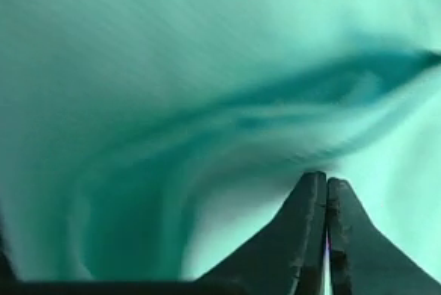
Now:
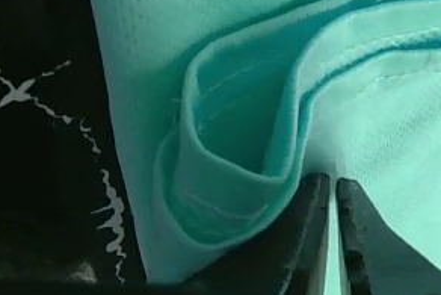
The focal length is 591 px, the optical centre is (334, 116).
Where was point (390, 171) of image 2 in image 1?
hidden
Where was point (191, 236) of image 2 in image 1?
out of view
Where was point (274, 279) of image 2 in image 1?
on the gripper
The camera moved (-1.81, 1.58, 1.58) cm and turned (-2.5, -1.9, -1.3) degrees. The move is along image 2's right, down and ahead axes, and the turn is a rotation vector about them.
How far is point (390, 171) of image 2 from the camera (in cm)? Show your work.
Match in image 1: hidden, so can't triangulate
Depth ≈ 16.6 cm
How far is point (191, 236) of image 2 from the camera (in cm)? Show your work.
Match in image 1: out of view, so can't triangulate
Depth ≈ 11.6 cm
